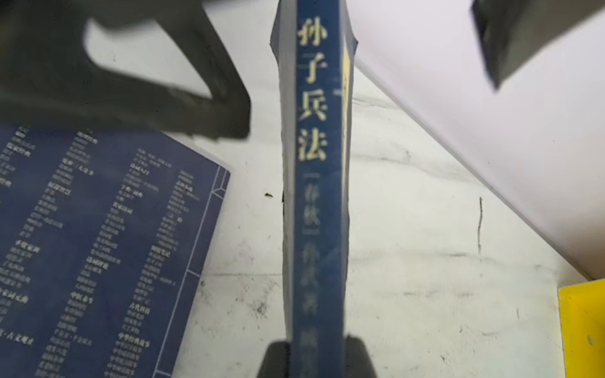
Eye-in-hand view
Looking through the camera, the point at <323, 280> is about 73 mm away.
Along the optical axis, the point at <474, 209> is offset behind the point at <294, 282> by 423 mm.
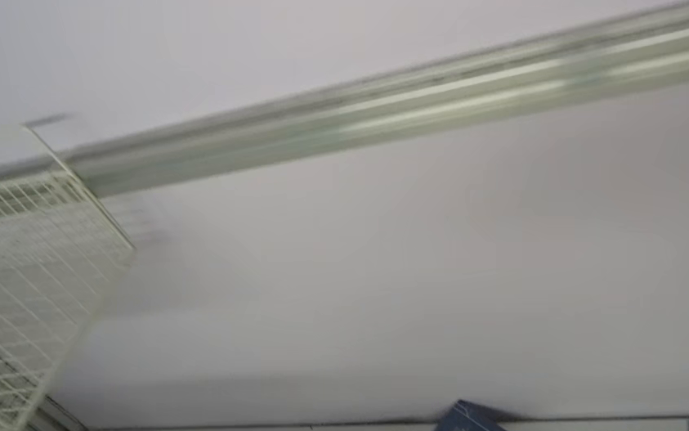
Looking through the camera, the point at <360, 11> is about 312 mm away.
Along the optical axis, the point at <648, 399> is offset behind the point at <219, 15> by 182 mm.
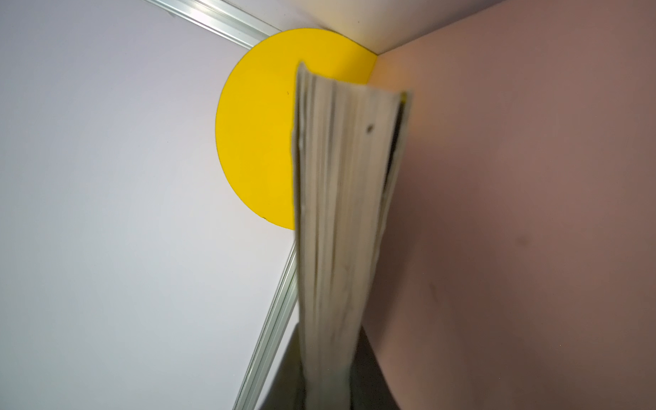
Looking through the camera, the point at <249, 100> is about 234 mm away.
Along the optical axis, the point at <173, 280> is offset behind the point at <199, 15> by 117 mm.
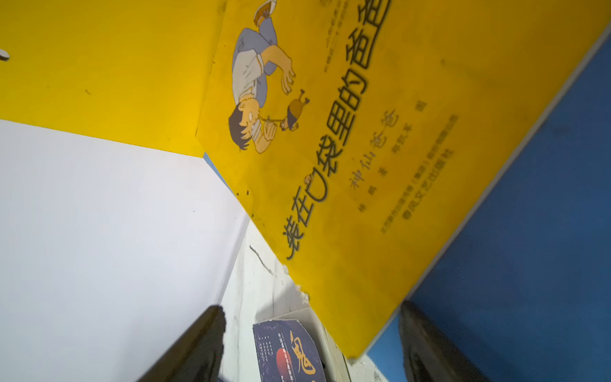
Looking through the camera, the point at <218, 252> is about 451 mm away.
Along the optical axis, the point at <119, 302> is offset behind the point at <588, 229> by 299 mm.
